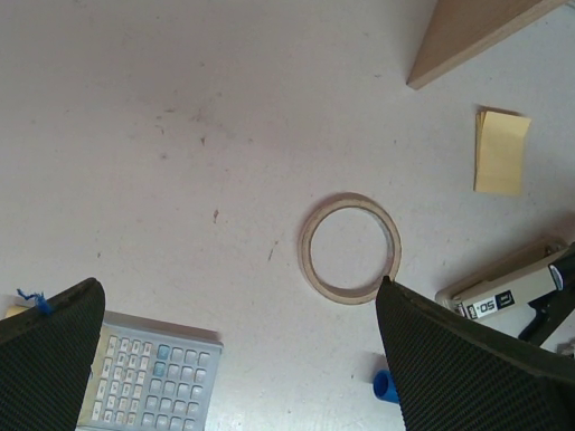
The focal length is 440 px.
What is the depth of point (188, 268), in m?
0.355
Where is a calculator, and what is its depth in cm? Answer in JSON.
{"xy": [150, 384], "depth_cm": 33.5}
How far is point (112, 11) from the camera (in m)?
0.349
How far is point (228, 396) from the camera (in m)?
0.359
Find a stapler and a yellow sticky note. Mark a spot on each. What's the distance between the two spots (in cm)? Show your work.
Stapler: at (548, 276), depth ≈ 37.2 cm
Yellow sticky note: at (501, 131), depth ≈ 41.6 cm
Offset across the image ≈ 13.6 cm
Depth offset = 41.6 - 37.2 = 4.4 cm
Total distance = √(offset across the image² + depth offset²) = √(13.6² + 4.4²) = 14.3 cm
